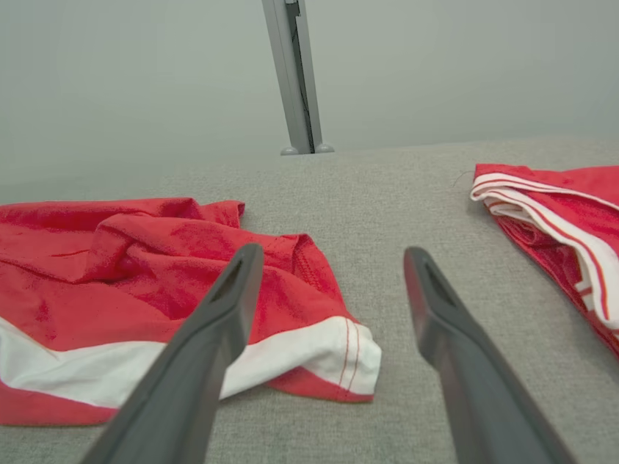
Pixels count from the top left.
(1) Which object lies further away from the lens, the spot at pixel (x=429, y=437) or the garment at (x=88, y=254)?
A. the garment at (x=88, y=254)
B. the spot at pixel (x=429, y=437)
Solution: A.
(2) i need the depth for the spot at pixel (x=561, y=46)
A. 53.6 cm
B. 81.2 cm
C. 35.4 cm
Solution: A.
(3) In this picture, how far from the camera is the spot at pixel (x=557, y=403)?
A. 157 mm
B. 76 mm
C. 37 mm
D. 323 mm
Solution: A.
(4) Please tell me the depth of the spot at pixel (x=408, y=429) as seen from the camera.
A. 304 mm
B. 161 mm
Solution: B.
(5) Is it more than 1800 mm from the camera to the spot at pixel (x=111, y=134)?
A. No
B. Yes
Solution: A.
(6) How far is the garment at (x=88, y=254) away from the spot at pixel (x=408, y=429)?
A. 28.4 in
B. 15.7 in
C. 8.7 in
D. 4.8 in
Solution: C.
